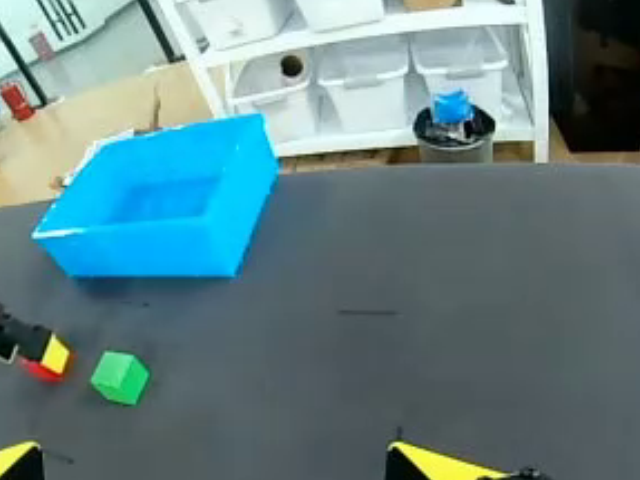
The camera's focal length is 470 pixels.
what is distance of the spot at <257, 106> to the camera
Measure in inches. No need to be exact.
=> about 63 in
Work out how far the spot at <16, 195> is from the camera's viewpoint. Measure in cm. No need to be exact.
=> about 244 cm
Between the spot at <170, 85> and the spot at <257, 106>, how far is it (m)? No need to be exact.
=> about 1.62 m
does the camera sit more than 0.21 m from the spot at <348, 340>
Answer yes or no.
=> yes
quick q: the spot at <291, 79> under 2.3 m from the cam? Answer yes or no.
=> yes
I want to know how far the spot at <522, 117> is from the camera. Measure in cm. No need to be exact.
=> about 146 cm
